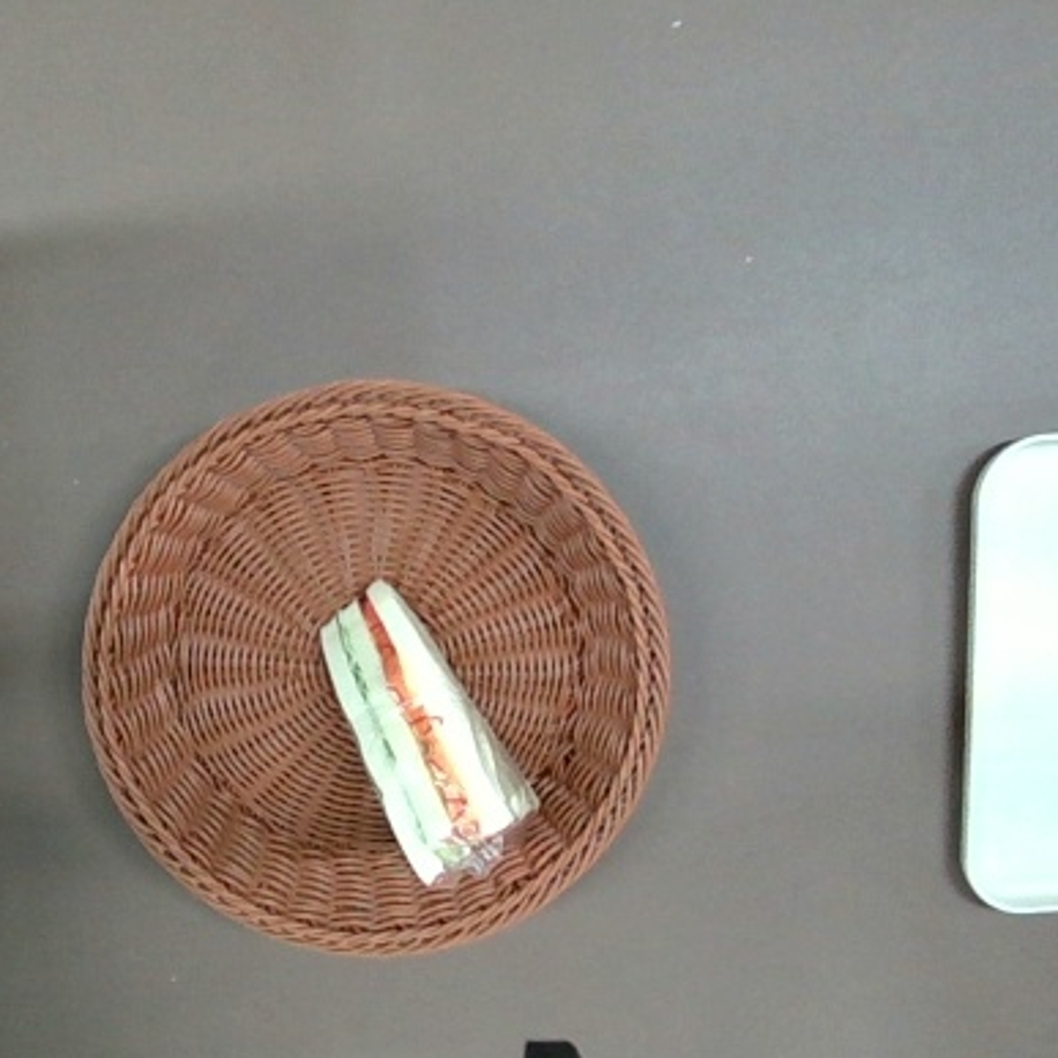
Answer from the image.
How far is the basket from where the picture was taken?
approximately 56.3 centimeters
How wide should I open the fingers to get around the basket?
approximately 29.3 centimeters
